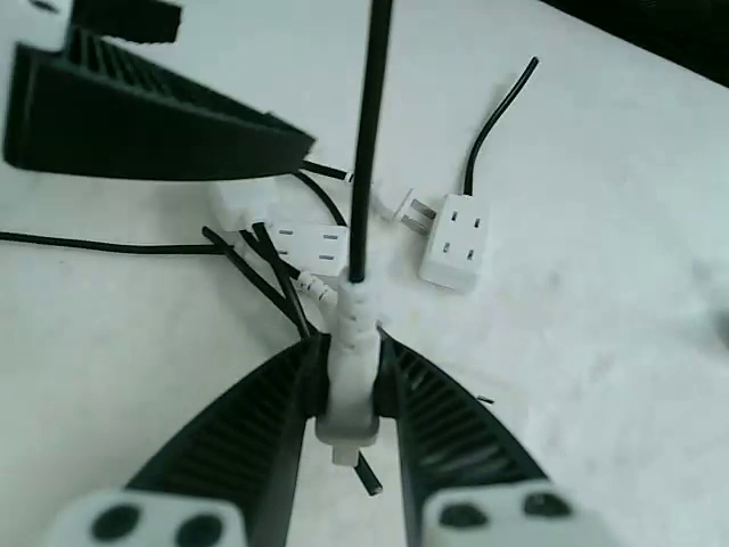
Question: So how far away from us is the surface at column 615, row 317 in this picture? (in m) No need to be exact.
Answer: The depth is 0.26 m.

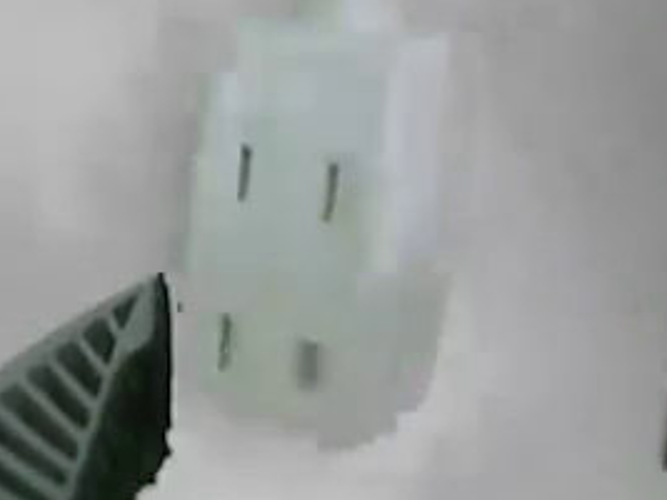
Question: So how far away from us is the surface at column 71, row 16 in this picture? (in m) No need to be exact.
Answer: The depth is 0.15 m.

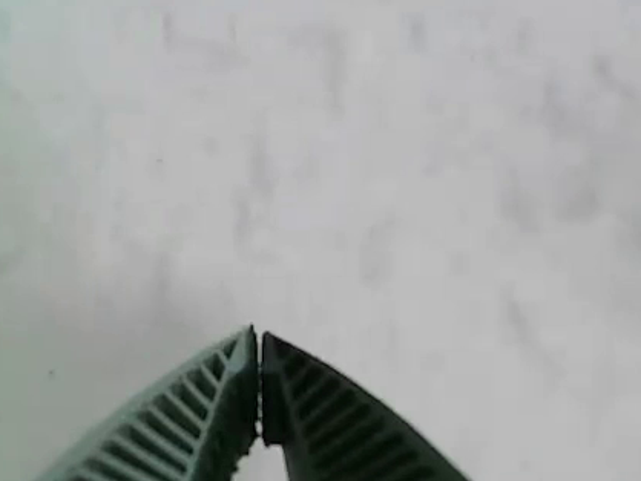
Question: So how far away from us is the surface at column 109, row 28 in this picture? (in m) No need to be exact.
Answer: The depth is 0.20 m.

